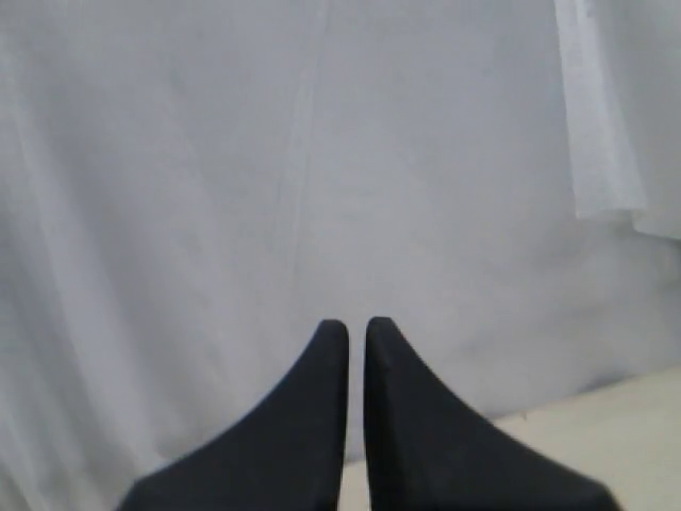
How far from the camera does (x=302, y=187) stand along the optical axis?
647 mm

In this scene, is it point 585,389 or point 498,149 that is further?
point 585,389

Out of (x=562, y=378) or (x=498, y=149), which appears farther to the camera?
(x=562, y=378)

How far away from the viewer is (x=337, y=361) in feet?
0.310

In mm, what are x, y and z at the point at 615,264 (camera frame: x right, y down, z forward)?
(361, 40, 690)

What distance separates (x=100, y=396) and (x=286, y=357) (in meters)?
0.232

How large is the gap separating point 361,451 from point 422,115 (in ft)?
1.529

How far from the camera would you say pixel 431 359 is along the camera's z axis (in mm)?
712

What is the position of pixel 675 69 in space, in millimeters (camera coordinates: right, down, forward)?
(346, -169, 544)

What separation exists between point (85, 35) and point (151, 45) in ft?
0.236

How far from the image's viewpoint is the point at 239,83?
61.2 centimetres

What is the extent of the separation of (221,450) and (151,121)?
606mm

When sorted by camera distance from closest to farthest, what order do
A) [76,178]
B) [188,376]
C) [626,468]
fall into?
[626,468], [76,178], [188,376]

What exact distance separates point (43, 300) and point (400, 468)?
68.3cm

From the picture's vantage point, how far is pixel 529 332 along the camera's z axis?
708 millimetres

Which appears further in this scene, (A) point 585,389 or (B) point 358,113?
(A) point 585,389

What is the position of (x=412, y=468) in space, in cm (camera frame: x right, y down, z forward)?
(0.8, 2.7, 6.0)

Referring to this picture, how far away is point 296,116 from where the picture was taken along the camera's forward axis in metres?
0.626

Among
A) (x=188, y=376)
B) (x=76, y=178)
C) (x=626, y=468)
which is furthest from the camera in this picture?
(x=188, y=376)

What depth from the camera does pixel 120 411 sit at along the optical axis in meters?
0.672

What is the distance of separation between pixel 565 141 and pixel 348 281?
32.1cm

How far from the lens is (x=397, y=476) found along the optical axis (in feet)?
0.218

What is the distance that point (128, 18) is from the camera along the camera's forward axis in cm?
59.0
